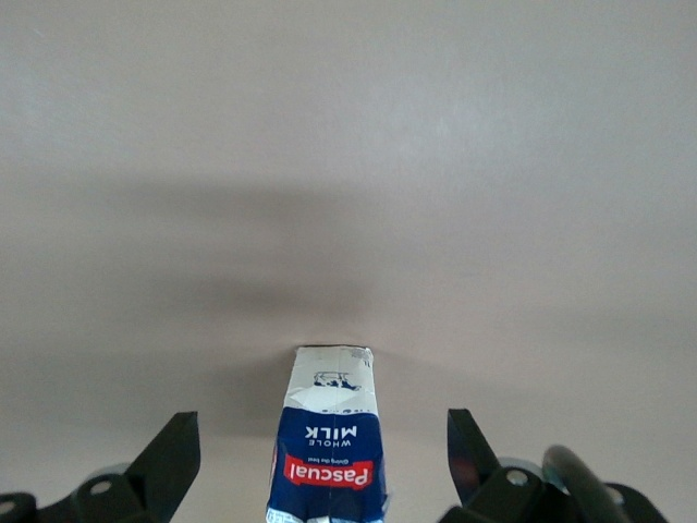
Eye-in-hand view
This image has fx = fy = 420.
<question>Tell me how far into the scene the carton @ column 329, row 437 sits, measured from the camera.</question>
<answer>That's 25.3 cm.</answer>
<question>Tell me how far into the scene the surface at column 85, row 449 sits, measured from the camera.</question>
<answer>That's 44.2 cm.</answer>
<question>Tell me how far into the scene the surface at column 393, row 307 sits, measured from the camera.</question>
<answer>That's 40.2 cm.</answer>
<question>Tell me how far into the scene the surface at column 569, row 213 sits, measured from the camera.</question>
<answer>That's 38.0 cm.</answer>
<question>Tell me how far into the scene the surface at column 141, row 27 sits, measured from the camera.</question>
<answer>That's 34.4 cm.</answer>
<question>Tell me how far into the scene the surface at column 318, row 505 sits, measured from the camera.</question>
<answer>That's 22.7 cm.</answer>
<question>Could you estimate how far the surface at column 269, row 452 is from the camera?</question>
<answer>About 44.2 cm from the camera.</answer>
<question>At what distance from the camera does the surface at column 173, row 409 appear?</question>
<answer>42.9 cm or so.</answer>
